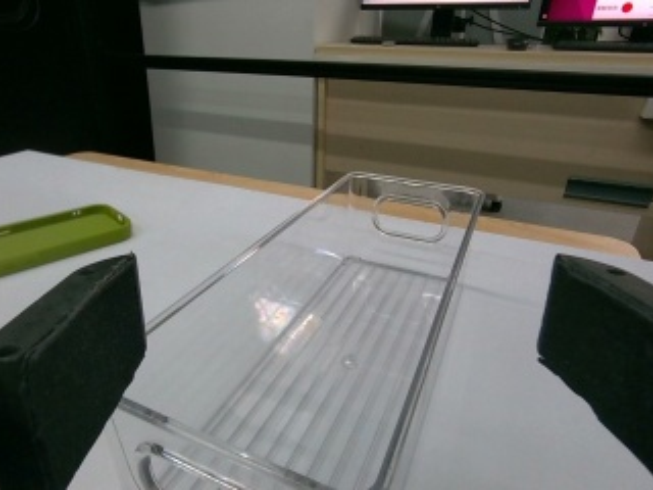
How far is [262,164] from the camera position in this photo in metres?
1.694

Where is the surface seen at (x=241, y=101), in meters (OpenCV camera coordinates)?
(-0.314, -0.531, 1.619)

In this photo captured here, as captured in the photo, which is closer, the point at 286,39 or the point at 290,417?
the point at 290,417

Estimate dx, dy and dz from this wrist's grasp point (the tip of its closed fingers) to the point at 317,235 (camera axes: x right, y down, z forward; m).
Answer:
(-0.009, -0.013, 0.187)

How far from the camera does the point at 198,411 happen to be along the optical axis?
0.664 feet

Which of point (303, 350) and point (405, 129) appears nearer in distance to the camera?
point (303, 350)

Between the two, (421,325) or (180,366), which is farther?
(421,325)

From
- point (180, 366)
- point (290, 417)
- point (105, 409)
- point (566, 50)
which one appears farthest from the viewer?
point (566, 50)

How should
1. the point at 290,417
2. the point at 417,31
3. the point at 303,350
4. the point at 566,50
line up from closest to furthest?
the point at 290,417 < the point at 303,350 < the point at 566,50 < the point at 417,31

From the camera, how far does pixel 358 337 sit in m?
0.272

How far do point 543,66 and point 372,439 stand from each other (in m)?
1.305

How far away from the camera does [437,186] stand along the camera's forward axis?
0.315 m

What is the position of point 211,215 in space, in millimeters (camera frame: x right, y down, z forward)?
(-117, -30, 444)

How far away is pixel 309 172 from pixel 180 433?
1.549 meters

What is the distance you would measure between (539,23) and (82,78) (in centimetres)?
155.4

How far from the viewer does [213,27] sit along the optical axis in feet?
4.991

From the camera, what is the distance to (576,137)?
1.287 metres

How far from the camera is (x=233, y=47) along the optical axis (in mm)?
1524

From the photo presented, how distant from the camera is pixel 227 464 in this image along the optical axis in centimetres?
12.0

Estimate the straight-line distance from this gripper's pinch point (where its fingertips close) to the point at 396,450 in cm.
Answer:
5.0

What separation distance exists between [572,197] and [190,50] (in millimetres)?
1373

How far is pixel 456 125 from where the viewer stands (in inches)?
54.96

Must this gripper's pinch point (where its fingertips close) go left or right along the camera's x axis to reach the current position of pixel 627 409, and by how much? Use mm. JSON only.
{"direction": "right", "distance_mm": 48}

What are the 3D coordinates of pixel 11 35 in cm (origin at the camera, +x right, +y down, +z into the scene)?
(-95.8, -63.6, 128.2)

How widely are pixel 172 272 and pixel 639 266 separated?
1.235ft

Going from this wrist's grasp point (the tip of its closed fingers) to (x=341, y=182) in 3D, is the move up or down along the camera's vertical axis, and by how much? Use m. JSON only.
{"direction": "up", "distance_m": 0.051}

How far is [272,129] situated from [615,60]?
1044mm
